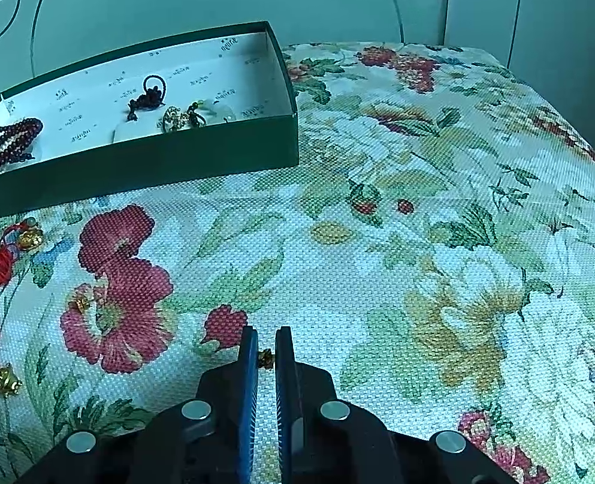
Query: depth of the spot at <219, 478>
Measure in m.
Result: 0.064 m.
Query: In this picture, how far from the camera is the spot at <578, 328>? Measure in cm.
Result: 13.9 cm.
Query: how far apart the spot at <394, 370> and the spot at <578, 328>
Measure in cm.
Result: 10.1 cm.
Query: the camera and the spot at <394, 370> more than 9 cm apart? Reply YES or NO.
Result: YES.
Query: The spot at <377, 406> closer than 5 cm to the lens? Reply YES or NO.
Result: NO.
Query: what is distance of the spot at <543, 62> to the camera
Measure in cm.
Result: 46.9 cm.
